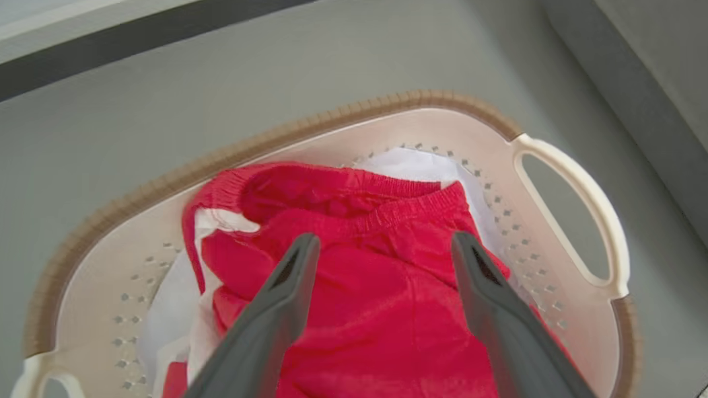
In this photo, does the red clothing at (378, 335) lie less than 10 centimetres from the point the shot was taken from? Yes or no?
No
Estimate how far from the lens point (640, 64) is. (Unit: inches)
11.5 inches
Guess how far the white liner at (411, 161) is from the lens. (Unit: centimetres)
26.6 centimetres
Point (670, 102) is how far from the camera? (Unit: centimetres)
28.0 centimetres
